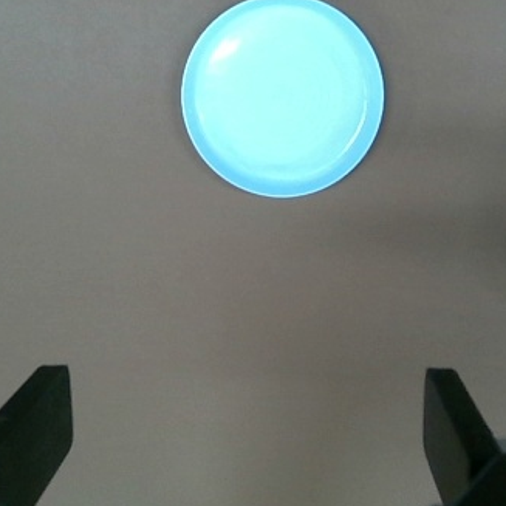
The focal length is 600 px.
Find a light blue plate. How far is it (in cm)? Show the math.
Location: (282, 92)
Endpoints: (181, 95), (382, 95)
Span in pixels = 382 - 181 = 201 px
Real span ≈ 18.6 cm
Distance = focal length · real span / span in pixels = 600 · 18.6 / 201 = 55.5 cm
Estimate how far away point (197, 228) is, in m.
0.593
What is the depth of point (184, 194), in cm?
58.7
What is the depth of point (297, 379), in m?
0.621
